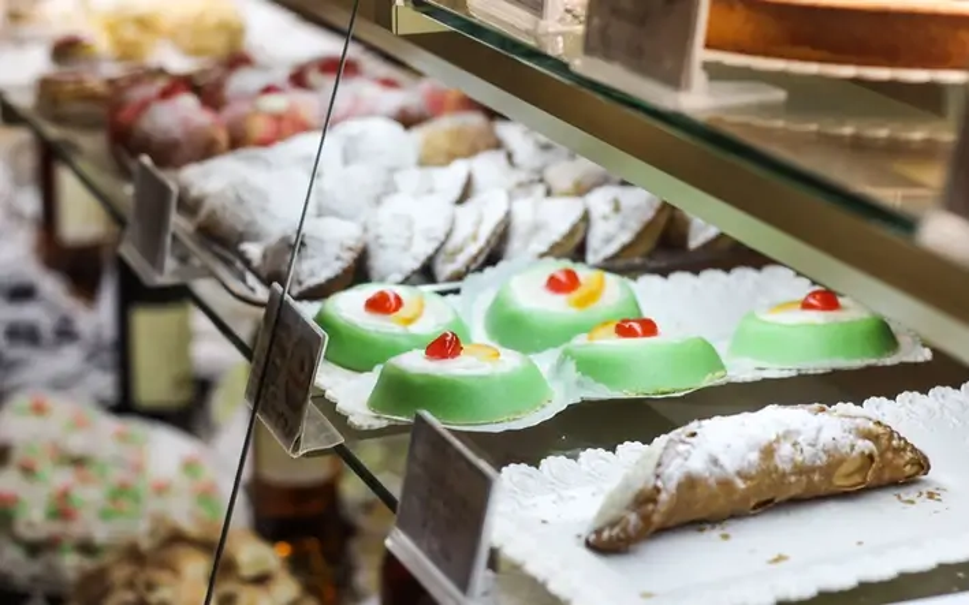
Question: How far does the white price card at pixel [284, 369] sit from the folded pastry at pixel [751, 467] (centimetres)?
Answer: About 21.0 centimetres.

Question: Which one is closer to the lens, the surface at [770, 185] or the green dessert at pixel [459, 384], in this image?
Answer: The surface at [770, 185].

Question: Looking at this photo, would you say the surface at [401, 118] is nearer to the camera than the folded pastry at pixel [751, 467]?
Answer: No.

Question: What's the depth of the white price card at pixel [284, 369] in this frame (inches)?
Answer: About 36.4 inches.

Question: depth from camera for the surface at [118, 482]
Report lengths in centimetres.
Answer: About 133.8 centimetres.

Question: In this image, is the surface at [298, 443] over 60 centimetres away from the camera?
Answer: Yes.

